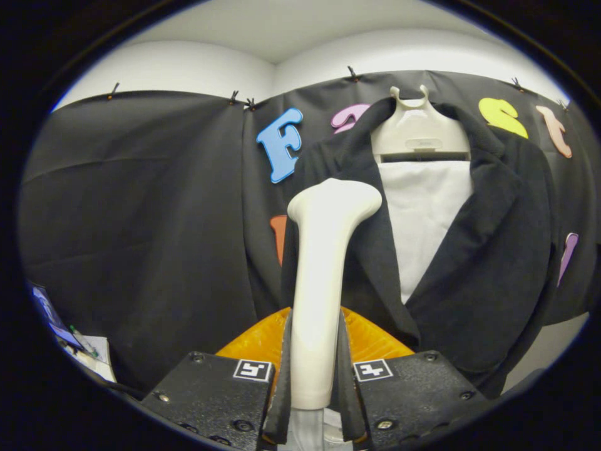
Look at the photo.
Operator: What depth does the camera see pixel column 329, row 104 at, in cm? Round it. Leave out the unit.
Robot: 71
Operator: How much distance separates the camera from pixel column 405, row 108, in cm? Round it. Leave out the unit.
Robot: 21
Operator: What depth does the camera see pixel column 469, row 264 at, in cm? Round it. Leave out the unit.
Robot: 15
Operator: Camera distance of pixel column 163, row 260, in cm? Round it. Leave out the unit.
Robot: 62
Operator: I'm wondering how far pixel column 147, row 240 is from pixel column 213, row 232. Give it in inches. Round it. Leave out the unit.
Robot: 12
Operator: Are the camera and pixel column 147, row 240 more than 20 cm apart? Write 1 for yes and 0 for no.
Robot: 1
